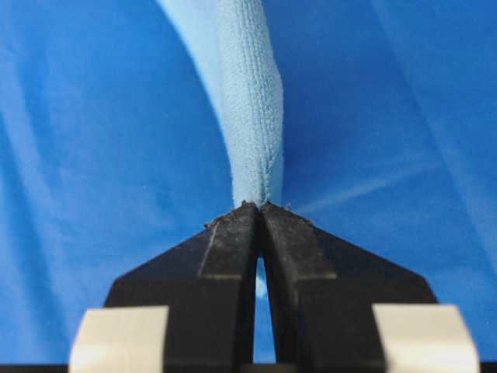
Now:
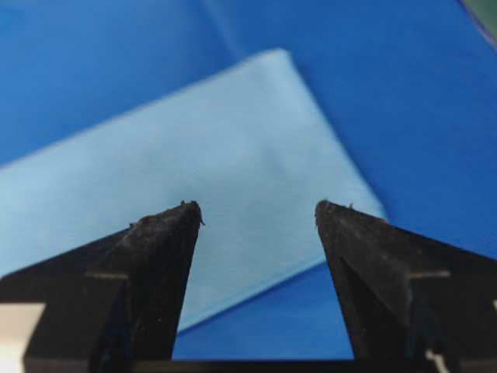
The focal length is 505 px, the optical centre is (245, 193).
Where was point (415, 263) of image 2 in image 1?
on the gripper
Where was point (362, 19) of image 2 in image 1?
out of view
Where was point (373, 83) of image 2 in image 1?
out of view
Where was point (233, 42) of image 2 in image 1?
out of view
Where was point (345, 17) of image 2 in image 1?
out of view
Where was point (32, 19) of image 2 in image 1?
out of view
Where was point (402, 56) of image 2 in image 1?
out of view
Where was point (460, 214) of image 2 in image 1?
out of view
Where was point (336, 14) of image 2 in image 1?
out of view
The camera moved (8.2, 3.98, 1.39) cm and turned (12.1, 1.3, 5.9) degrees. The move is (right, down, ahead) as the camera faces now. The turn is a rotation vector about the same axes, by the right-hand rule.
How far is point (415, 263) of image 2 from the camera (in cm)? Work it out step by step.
Same point in image 1: it moves with the camera, so can't triangulate
Estimated depth ≈ 8.9 cm
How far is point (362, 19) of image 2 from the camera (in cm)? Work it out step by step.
Same point in image 1: out of view, so can't triangulate
Estimated depth ≈ 38.2 cm
